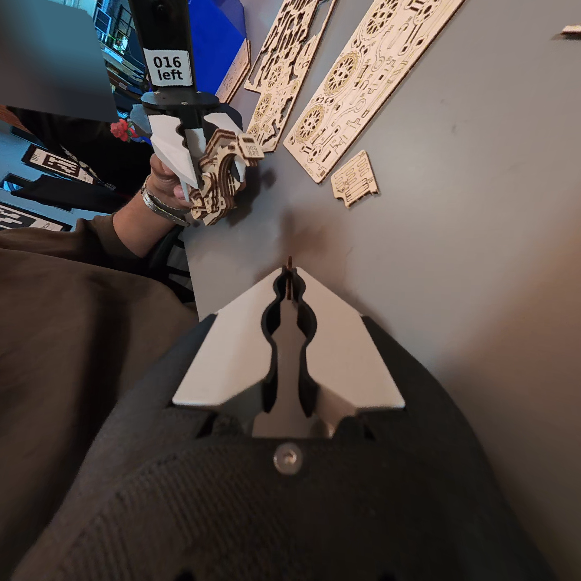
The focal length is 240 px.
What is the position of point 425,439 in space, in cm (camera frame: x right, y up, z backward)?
(3.1, -3.5, -5.7)

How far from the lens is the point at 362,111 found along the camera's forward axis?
169 mm

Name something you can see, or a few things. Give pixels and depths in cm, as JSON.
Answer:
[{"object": "grey table", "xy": [440, 251], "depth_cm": 11.2}, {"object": "model", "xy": [217, 176], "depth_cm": 18.1}]

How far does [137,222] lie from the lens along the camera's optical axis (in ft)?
1.268

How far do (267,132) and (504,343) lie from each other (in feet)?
0.949

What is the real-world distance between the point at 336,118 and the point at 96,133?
1.093 metres

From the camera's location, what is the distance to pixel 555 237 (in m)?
0.086

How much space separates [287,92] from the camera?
10.20 inches

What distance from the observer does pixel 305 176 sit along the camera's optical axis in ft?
0.669

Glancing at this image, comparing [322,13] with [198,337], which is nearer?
[198,337]

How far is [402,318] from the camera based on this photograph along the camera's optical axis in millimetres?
118

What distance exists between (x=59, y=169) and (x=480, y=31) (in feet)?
6.472

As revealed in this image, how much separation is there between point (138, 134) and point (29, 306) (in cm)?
22.1

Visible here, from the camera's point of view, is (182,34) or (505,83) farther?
(182,34)

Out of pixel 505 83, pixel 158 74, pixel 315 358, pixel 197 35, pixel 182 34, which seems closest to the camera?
pixel 315 358

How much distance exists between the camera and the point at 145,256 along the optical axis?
435 mm

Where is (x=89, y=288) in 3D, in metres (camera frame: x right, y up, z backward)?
(-0.252, 0.002, -0.305)

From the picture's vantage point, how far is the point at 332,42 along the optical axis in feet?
0.730
